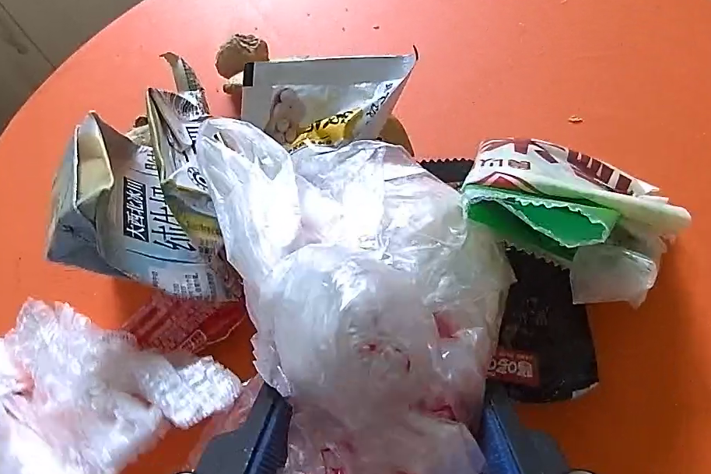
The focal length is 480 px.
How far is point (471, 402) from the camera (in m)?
0.100
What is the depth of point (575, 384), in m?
0.126
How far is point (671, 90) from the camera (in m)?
0.171
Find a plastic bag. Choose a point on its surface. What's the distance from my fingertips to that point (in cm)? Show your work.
Where the fingertips would meet: pixel (382, 401), depth ≈ 12.9 cm
Plastic bag: pixel (373, 288), depth ≈ 9.3 cm
Ahead = object depth - fingertip depth = 9.3 - 12.9 = -3.6 cm
Right of the fingertips ≈ -0.2 cm
Down from the fingertips ≈ -3.3 cm
Total distance = √(ahead² + right² + down²) = √((-3.6)² + (-0.2)² + (-3.3)²) = 4.9 cm
